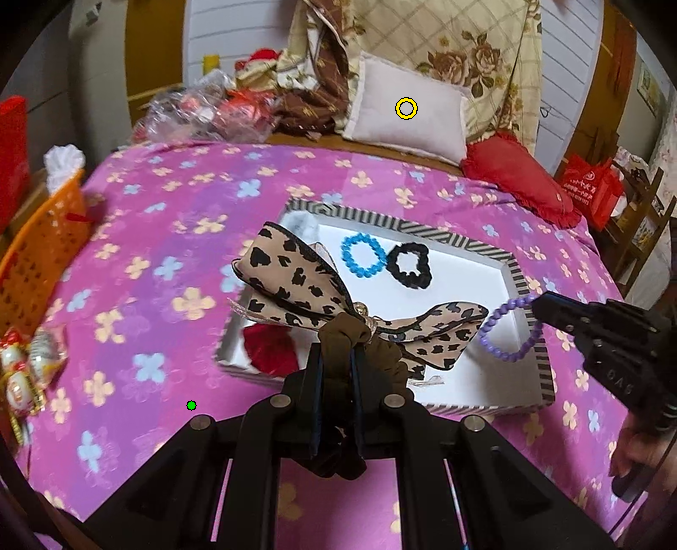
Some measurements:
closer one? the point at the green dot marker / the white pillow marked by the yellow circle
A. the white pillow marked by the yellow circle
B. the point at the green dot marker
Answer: B. the point at the green dot marker
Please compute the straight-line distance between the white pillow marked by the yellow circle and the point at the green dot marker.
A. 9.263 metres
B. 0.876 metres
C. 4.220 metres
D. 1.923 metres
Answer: B. 0.876 metres
